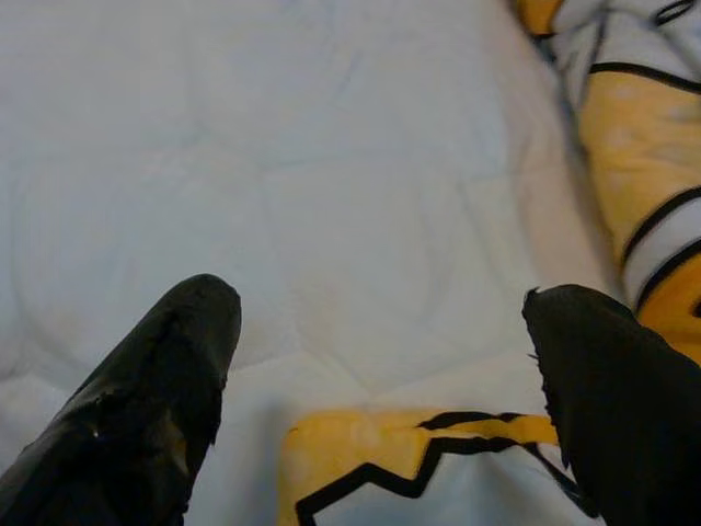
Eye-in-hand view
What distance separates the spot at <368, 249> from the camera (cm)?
23
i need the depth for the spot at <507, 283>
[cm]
24
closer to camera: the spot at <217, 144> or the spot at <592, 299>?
spot at <592, 299>
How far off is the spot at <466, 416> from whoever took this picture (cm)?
18
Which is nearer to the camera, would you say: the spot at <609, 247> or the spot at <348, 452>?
spot at <348, 452>
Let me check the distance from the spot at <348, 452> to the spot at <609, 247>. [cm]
19
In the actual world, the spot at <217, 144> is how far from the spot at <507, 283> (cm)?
18
